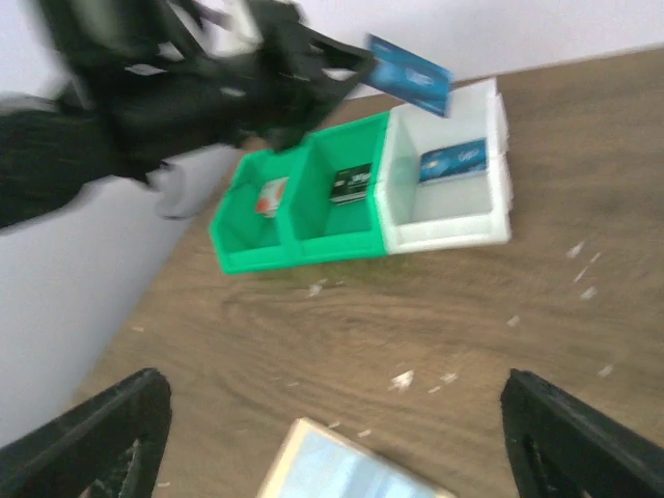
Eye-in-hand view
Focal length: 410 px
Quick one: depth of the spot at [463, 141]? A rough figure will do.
496 millimetres
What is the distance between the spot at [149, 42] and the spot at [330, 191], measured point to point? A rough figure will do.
357 millimetres
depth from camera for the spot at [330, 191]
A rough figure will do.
567 millimetres
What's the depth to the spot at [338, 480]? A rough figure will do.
341 millimetres
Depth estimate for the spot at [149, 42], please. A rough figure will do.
227 millimetres
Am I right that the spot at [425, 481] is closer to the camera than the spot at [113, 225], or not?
yes
